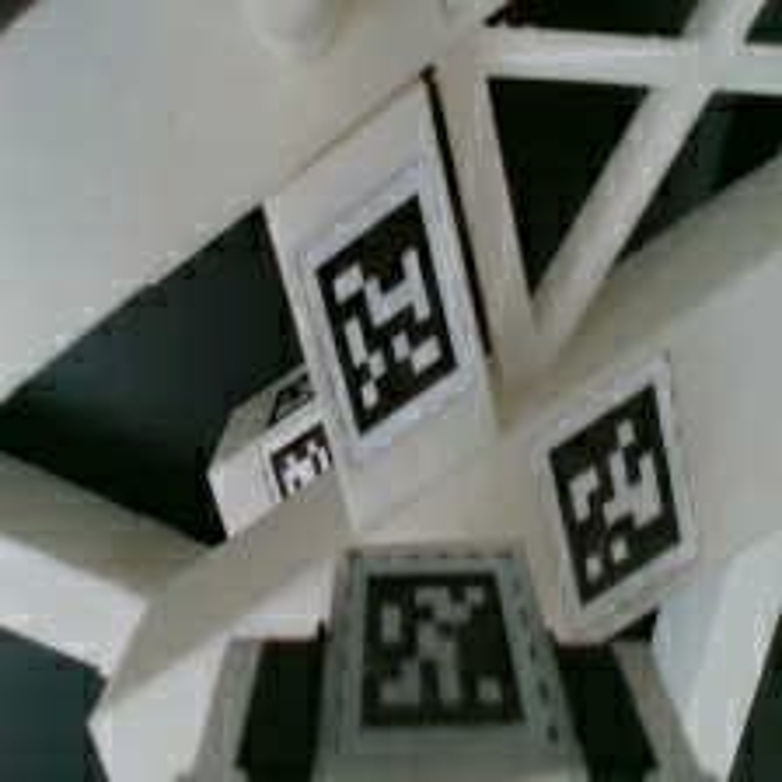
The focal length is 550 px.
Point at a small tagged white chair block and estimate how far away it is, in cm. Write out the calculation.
Position in the image: (368, 246)
Edge pixels: (299, 325), (466, 288)
Apparent size = sqrt((466 - 299)^2 + (325 - 288)^2) = 171 px
Real size ≈ 3.0 cm
Distance = focal length * real size / apparent size = 550 * 3.0 / 171 = 9.6 cm
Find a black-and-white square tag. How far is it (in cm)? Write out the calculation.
Position in the image: (612, 473)
Edge pixels: (547, 503), (682, 482)
Apparent size = sqrt((682 - 547)^2 + (503 - 482)^2) = 137 px
Real size ≈ 2.5 cm
Distance = focal length * real size / apparent size = 550 * 2.5 / 137 = 10.0 cm
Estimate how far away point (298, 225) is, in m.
0.10
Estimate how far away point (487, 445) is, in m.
0.10
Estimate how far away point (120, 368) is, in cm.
20.5
